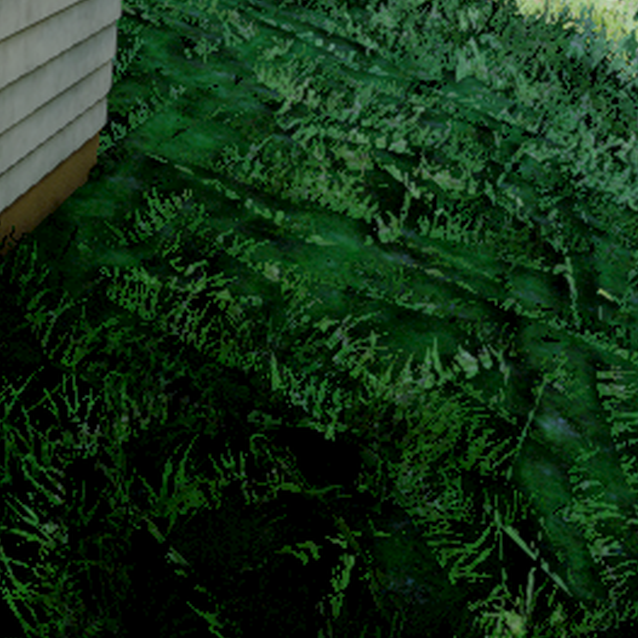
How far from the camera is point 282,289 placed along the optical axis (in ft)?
17.3

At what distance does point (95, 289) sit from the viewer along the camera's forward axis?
4691 millimetres

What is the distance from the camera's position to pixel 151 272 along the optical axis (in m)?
4.99

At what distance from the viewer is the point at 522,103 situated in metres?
9.99

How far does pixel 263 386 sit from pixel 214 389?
0.28 meters

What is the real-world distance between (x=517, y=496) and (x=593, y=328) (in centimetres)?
222

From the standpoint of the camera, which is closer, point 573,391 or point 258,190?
point 573,391

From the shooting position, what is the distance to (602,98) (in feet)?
33.3

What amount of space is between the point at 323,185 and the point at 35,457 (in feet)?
11.8

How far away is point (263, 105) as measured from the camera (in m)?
7.53

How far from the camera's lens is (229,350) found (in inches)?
179

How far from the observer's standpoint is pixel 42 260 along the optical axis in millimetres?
4748

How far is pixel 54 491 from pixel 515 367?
10.7 ft

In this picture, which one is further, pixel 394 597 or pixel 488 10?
pixel 488 10

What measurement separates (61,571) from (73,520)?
555 millimetres

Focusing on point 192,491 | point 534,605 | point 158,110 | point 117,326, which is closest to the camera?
point 192,491

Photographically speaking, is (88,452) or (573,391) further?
(573,391)

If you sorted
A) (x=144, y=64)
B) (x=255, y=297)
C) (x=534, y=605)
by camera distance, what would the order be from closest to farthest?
(x=534, y=605), (x=255, y=297), (x=144, y=64)

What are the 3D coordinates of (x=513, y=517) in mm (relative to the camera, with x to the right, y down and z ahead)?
(1060, 1100, 4228)

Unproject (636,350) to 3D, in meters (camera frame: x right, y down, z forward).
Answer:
(2.47, 0.26, 6.12)

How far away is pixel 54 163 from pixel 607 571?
13.2ft

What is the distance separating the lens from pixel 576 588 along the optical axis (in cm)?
402

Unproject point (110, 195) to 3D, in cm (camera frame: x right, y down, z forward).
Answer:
(-149, -87, 554)
